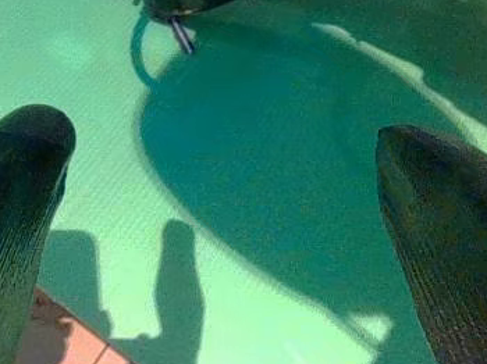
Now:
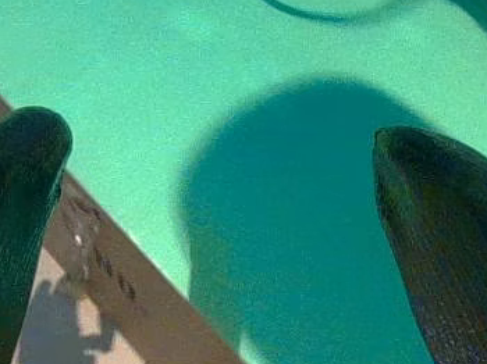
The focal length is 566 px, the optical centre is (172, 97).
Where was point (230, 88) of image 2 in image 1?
[110, 106]
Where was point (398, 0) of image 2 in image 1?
out of view
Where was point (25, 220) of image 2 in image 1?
on the gripper
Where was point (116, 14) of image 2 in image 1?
out of view
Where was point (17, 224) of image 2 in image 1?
on the gripper
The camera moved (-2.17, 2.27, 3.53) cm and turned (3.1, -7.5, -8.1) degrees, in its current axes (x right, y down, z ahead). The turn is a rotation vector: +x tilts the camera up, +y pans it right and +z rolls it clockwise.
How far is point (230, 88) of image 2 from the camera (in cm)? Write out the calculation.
In image 1: (110, 106)
Lens distortion: small
Without the rotation = (110, 106) rotated by (-3.1, 7.5, 8.1) degrees = (181, 133)
Disparity in x = 181 - 230 = -49 px
Pixels from centre = 181 - 172 = 9 px
Depth = (focal length * move right - pixels from centre * move ahead) / disparity = (566 * (-2.17) - 9 * 3.53) / (-49) = (-1228.22 - 31.77) / (-49) = -1259.99 / (-49) = 25.7 cm
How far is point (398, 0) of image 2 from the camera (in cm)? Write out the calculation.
In image 1: out of view, so can't triangulate
Estimated depth ≈ 29.6 cm
